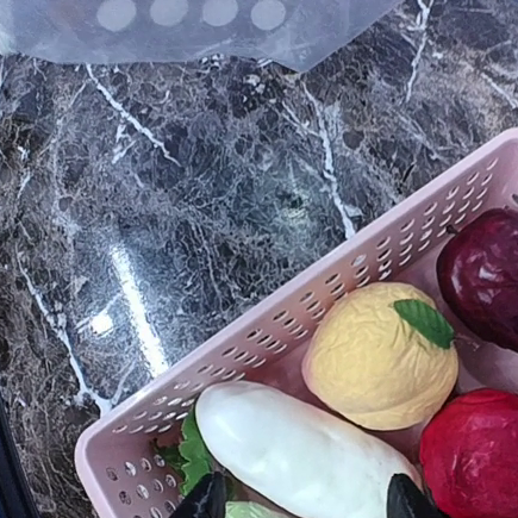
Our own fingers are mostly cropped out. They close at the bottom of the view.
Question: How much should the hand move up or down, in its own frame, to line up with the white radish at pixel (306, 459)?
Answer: 6.8 centimeters down.

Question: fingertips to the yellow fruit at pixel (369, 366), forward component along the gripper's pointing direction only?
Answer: Approx. 8.0 centimeters.

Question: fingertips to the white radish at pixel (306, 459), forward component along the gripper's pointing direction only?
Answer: Approx. 7.0 centimeters.

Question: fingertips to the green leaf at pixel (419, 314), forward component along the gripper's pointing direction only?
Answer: Approx. 8.9 centimeters.

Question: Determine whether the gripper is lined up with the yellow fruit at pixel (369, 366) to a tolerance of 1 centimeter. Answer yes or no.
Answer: No.

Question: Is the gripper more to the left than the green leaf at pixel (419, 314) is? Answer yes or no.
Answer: Yes.

